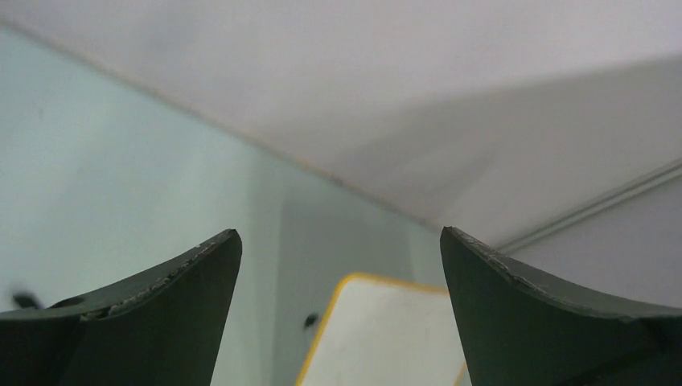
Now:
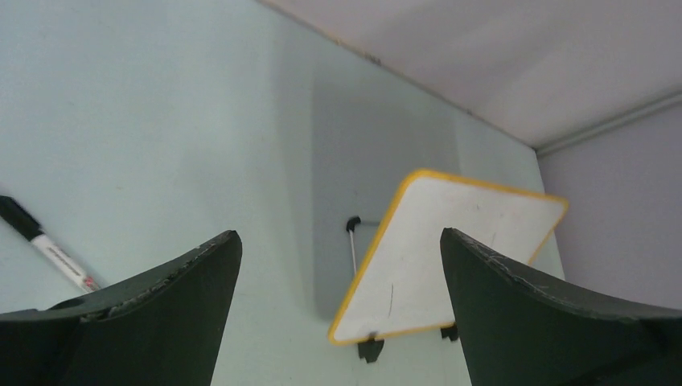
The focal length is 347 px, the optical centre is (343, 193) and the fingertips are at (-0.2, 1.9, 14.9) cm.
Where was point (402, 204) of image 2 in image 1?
[340, 300]
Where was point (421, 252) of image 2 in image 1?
[361, 343]
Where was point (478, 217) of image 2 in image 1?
[408, 314]
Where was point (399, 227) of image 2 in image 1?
[338, 320]
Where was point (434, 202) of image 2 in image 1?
[367, 299]
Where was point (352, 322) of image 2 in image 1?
out of view
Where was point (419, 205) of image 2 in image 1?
[354, 302]
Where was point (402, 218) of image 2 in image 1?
[341, 312]
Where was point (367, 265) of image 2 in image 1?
[314, 352]
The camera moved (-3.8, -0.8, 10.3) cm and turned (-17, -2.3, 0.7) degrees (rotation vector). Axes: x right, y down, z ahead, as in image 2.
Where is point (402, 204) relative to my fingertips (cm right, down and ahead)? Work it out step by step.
Match in image 1: (340, 300)
Lens distortion: small
Without the rotation = (340, 300) rotated by (17, 2.3, -0.7) degrees = (354, 194)
Parallax in x = 354 − 402 = -48 px
Pixels from centre = 354 − 343 = 11 px
Depth = (focal length × move right − pixels from centre × move ahead) ÷ parallax = (347 × (-3.8) − 11 × 10.3) ÷ (-48) = (-1318.6 − 113.3) ÷ (-48) = -1431.9 ÷ (-48) = 29.8 cm
Right of the camera = (x − centre x) × depth ÷ focal length = (402 − 343) × 29.8 ÷ 347 = 5.1 cm
Down from the camera = (y − centre y) × depth ÷ focal length = (204 − 193) × 29.8 ÷ 347 = 0.9 cm
Offset = (right, down, depth) − fingertips = (5.1, 0.9, 29.8) − (-0.2, 1.9, 14.9) = (5.3, -1.0, 14.9) cm
Would closing now pinch that exact spot? no
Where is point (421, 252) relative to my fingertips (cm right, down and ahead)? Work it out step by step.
Match in image 1: (361, 343)
Lens distortion: small
Without the rotation = (361, 343) rotated by (17, 2.3, -0.7) degrees = (374, 232)
Parallax in x = 374 − 421 = -47 px
Pixels from centre = 374 − 343 = 31 px
Depth = (focal length × move right − pixels from centre × move ahead) ÷ parallax = (347 × (-3.8) − 31 × 10.3) ÷ (-47) = (-1318.6 − 319.3) ÷ (-47) = -1637.9 ÷ (-47) = 34.8 cm
Right of the camera = (x − centre x) × depth ÷ focal length = (421 − 343) × 34.8 ÷ 347 = 7.8 cm
Down from the camera = (y − centre y) × depth ÷ focal length = (252 − 193) × 34.8 ÷ 347 = 5.9 cm
Offset = (right, down, depth) − fingertips = (7.8, 5.9, 34.8) − (-0.2, 1.9, 14.9) = (8.0, 4.0, 19.9) cm
Would closing now pinch that exact spot? no
